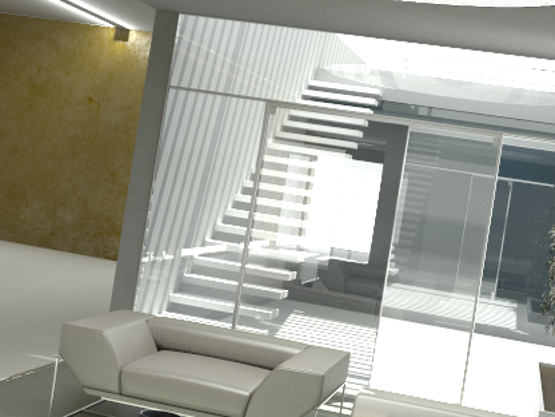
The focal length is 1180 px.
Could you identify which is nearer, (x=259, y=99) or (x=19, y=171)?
(x=259, y=99)

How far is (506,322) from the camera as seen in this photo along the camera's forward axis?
48.3 ft

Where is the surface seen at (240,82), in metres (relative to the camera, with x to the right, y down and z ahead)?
(-0.29, -0.98, 9.12)

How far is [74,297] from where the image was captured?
12115 millimetres

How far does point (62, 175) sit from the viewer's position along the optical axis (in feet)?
55.7

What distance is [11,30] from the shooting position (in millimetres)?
17148

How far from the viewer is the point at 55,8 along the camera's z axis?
15.6 metres

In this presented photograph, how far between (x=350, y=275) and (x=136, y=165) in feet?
6.21

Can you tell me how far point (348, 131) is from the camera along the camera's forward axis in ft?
29.2

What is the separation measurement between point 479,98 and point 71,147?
933 cm

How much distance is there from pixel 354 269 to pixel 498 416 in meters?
3.24

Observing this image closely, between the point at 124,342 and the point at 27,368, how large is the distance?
1.66 m

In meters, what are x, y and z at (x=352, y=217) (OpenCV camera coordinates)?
(0.56, 0.06, 8.90)

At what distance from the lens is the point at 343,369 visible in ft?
22.7

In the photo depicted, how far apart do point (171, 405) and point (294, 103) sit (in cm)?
328

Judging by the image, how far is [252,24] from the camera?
29.9ft

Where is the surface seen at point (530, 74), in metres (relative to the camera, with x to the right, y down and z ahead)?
(1.84, -0.98, 8.69)

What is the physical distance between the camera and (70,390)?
7.53 metres

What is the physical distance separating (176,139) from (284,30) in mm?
1197
